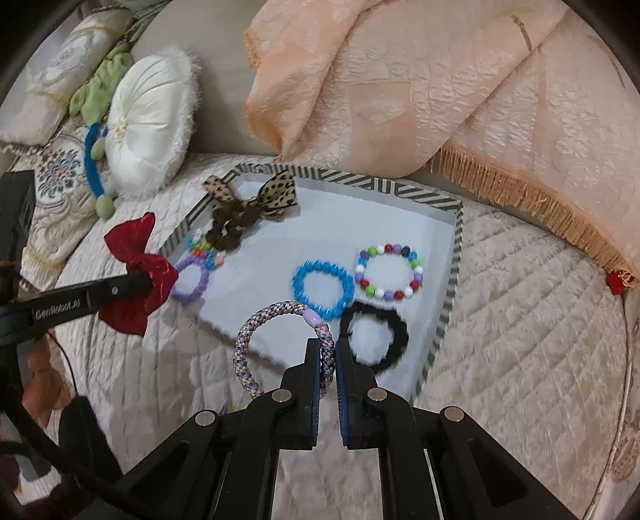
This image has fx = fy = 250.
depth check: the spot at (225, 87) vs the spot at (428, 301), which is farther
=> The spot at (225, 87).
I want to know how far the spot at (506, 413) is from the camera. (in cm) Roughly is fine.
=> 15 centimeters.
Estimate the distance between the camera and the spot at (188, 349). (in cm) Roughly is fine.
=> 23 centimeters.
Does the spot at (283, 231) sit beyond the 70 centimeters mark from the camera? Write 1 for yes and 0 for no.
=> 0
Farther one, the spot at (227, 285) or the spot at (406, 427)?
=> The spot at (227, 285).
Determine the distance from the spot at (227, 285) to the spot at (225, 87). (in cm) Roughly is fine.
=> 42 centimeters.
